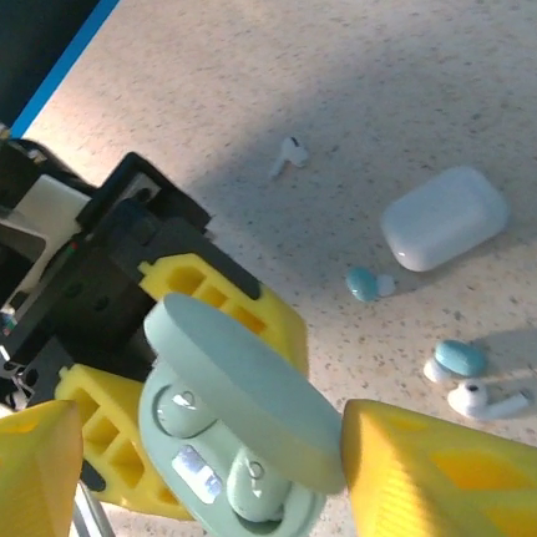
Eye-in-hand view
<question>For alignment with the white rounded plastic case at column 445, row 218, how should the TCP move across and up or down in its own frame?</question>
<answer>right: 12.3 centimeters; down: 2.7 centimeters</answer>
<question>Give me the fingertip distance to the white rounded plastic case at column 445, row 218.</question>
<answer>20.7 centimeters</answer>
